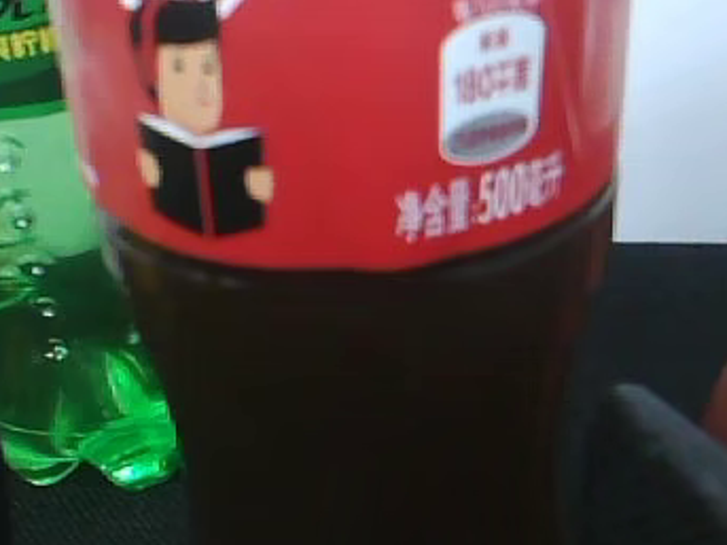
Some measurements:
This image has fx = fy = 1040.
**Question:** Work out how far the surface at column 410, row 452 is from the camera's viewpoint. In millimetres, please.
**Answer:** 110 mm.

**Question:** depth check: the surface at column 355, row 126 beyond the surface at column 647, row 157? True or false?
**Answer:** False.

**Question:** Determine the distance from the surface at column 187, row 308 to the surface at column 348, row 266. In millimetres, please.
**Answer:** 19 mm.

**Question:** what depth is the surface at column 395, row 331 at
In millimetres, please.
**Answer:** 101 mm.

**Question:** What distance separates the surface at column 395, row 331 from the surface at column 410, row 452 (millimetres)?
**Answer:** 16 mm.

**Question:** Is the surface at column 187, row 308 nearer than 50 mm to the camera or not? True or false?
**Answer:** False.

**Question:** Please give distance of the surface at column 647, row 157 from the surface at column 355, row 126. In millimetres, please.
**Answer:** 242 mm.

